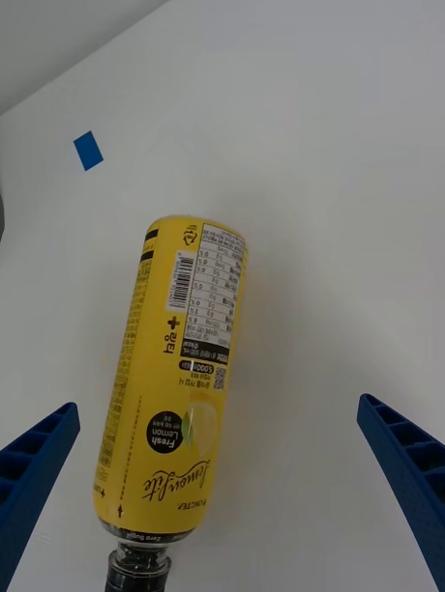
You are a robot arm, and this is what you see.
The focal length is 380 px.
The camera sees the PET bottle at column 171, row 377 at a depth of 19 centimetres.
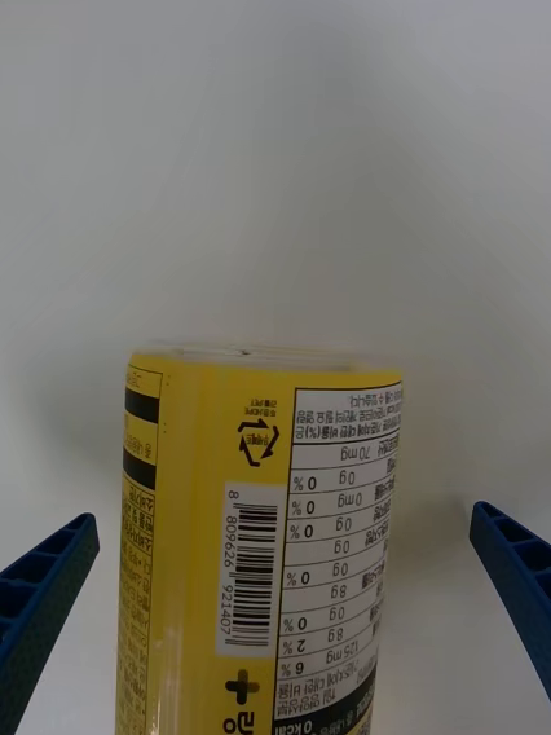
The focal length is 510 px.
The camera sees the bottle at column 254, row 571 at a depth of 9 centimetres.
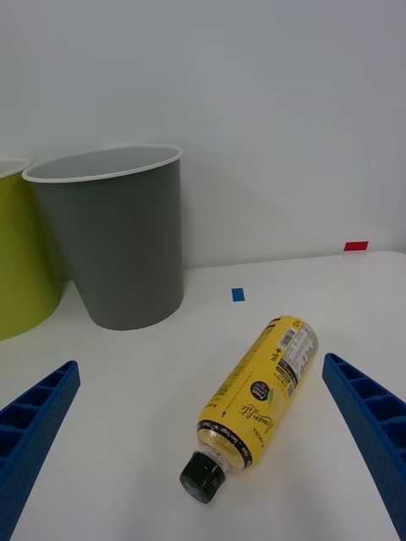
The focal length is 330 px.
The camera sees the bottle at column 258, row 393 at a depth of 30 centimetres.
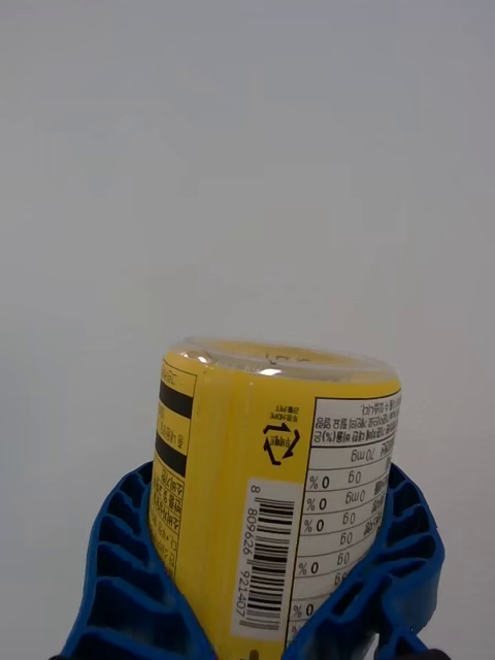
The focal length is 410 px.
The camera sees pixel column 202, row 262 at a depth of 29 centimetres.
